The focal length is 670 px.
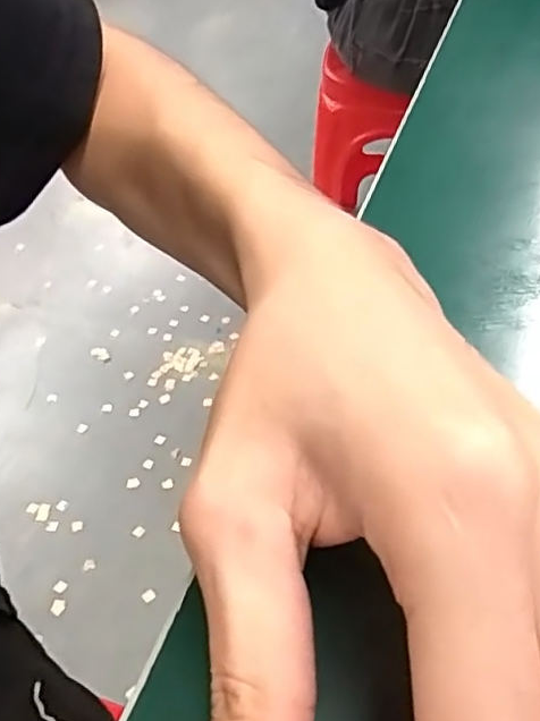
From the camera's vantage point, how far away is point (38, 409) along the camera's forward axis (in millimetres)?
1248

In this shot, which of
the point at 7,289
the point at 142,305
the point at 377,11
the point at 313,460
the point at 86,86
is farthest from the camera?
the point at 7,289

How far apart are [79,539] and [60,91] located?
0.875m

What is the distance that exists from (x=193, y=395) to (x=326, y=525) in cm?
113.3

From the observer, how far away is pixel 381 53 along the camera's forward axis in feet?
3.179

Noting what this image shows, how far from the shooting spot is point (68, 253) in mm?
1642

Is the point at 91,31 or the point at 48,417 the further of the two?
the point at 48,417

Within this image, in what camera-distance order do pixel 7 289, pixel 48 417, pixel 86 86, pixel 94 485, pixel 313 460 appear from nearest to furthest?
pixel 313 460 → pixel 86 86 → pixel 94 485 → pixel 48 417 → pixel 7 289

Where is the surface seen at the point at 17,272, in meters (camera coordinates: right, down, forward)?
(-0.569, -0.190, 1.632)

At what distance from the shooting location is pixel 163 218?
0.269m

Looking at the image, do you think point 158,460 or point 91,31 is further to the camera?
point 158,460

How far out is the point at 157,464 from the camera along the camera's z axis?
45.00 inches

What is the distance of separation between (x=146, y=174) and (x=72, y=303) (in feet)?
4.184

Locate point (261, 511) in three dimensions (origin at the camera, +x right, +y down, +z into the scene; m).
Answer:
(-0.001, 0.030, 0.129)

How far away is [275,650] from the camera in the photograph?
11.9 cm

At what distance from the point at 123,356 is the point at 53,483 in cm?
30.0

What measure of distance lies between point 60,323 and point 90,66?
1.172 m

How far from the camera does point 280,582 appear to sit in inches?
4.92

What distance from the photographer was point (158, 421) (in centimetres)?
121.3

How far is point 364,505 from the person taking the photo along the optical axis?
0.356 ft

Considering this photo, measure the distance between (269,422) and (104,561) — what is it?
0.956 m

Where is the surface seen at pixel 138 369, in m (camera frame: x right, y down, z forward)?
(-0.241, 0.023, 1.298)

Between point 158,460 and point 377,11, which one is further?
point 158,460
